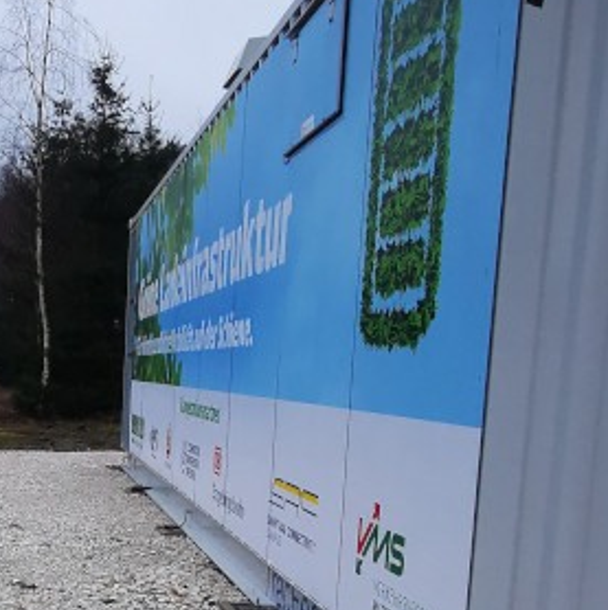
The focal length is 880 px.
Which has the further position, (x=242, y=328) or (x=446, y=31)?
(x=242, y=328)

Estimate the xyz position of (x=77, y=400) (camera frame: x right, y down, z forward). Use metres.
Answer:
(-5.61, 2.33, 21.87)

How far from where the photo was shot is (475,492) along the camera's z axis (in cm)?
278

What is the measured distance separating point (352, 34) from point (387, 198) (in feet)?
3.04

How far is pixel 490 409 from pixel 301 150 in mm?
2197

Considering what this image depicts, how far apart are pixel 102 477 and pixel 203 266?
6364 mm

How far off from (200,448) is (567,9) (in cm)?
527

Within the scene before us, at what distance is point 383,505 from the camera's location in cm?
345

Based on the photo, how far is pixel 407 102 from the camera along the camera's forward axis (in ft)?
10.8

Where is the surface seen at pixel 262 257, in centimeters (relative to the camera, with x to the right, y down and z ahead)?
(-25, -29, 527)

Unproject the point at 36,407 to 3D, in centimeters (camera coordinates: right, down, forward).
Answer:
(-662, 249, 2172)

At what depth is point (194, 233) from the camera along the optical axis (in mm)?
7554

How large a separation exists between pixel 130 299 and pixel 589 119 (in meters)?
10.1

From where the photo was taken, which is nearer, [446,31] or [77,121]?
[446,31]

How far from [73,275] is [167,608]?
55.0 ft

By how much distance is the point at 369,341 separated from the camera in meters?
3.60

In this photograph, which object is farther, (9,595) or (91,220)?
(91,220)

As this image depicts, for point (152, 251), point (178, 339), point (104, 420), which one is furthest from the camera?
point (104, 420)

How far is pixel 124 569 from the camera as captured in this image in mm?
7063

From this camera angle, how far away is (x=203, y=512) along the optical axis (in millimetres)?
7355

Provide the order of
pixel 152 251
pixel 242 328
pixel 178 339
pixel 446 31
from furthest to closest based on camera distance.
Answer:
pixel 152 251 → pixel 178 339 → pixel 242 328 → pixel 446 31

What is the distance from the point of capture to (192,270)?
7612 millimetres

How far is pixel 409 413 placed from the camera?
3218 millimetres
